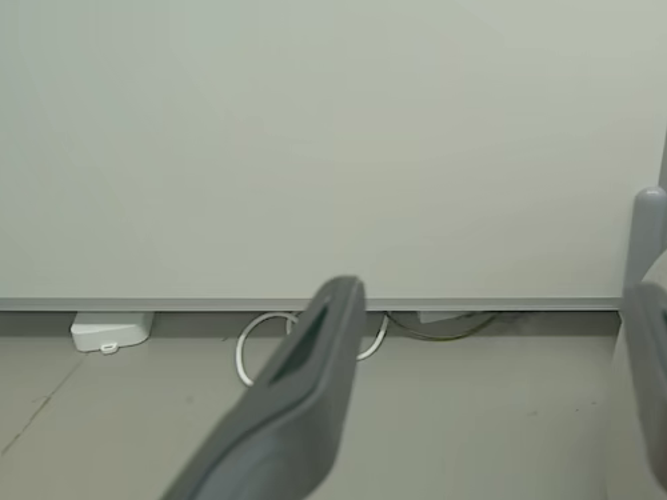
- distance camera the point at (163, 391)
Reply in plain English.
- I'd say 35 inches.
- Find the depth of the point at (656, 198). Reply in plain English.
- Looks like 28 inches.
- Determine whether the point at (539, 463) is positioned farther from the camera than the point at (464, 239). Answer yes or no.
- no
- How far does the camera sit from the point at (154, 134)? Reply in plain English.
- That's 32 inches.
- Measure the point at (464, 239) to the point at (539, 463), straight line. Reply in plain English.
- My estimate is 11 inches.
- the depth at the point at (278, 231)? Reply in plain English.
- The depth is 33 inches.
